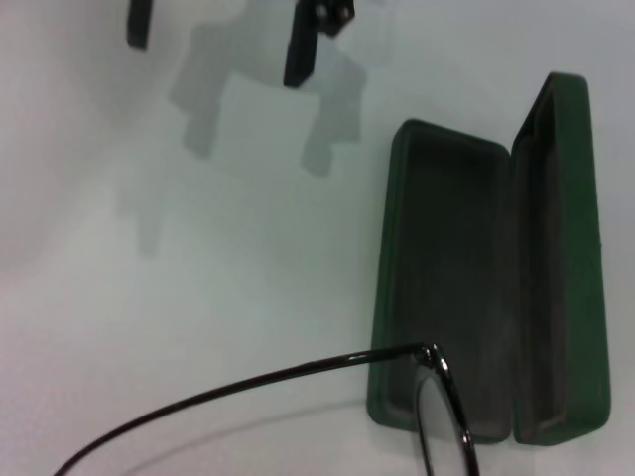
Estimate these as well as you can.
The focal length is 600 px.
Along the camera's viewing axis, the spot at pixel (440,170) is 0.354 metres out.
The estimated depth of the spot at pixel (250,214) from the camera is 0.328 metres.
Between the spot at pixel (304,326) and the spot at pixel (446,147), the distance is 0.140 metres.
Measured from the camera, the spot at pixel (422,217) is 0.339 metres away.
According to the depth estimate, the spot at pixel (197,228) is 0.314 metres from the camera.
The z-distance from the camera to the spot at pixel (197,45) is 0.357 metres.
